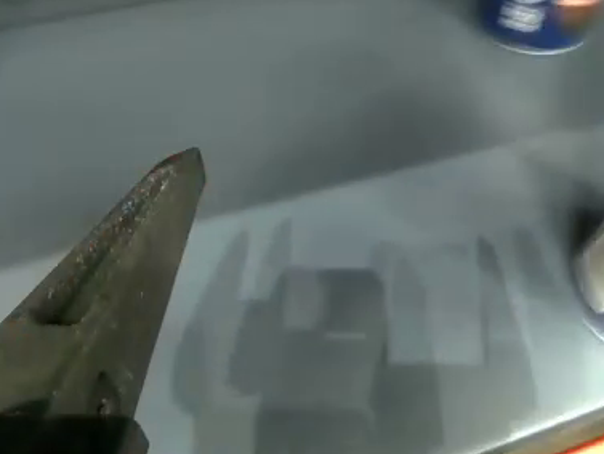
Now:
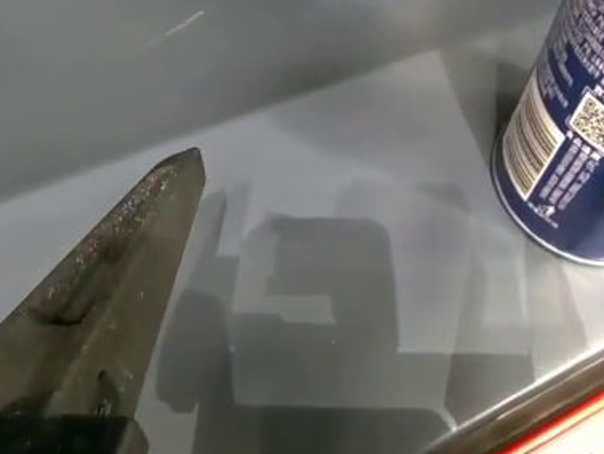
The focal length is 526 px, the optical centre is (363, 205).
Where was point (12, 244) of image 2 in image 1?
[251, 244]
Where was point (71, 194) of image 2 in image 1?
[289, 213]
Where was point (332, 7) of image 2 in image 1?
[474, 91]
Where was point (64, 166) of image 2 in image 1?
[284, 192]
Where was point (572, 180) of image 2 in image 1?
out of view
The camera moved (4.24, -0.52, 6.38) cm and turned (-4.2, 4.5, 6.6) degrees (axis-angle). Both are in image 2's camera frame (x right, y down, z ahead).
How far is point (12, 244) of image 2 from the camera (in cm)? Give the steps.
Same point in image 1: (251, 244)
Lens distortion: small
With the camera's turn undone = (251, 244) rotated by (4.2, -4.5, -6.6) degrees = (211, 221)
Parallax in x = 211 - 12 = 199 px
Pixels from centre = 211 - 363 = -152 px
Depth = (focal length × move right - pixels from centre × move ahead) / parallax = (526 × 4.24 - (-152) × 6.38) / 199 = (2230.24 - (-969.76)) / 199 = 3200 / 199 = 16.1 cm
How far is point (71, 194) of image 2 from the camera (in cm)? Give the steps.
Same point in image 1: (289, 213)
Lens distortion: small
With the camera's turn undone = (289, 213) rotated by (4.2, -4.5, -6.6) degrees = (245, 185)
Parallax in x = 245 - 71 = 174 px
Pixels from centre = 245 - 363 = -118 px
Depth = (focal length × move right - pixels from centre × move ahead) / parallax = (526 × 4.24 - (-118) × 6.38) / 174 = (2230.24 - (-752.84)) / 174 = 2983.08 / 174 = 17.1 cm
